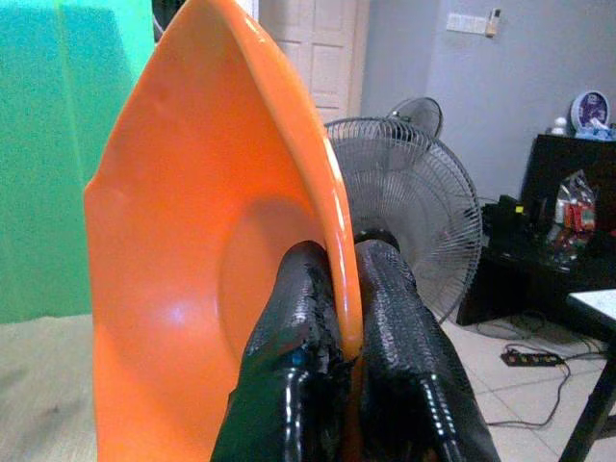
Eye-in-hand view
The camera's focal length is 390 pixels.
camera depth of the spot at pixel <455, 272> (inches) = 26.9
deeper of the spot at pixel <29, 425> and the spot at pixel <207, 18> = spot at pixel <29, 425>
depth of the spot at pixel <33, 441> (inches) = 12.3
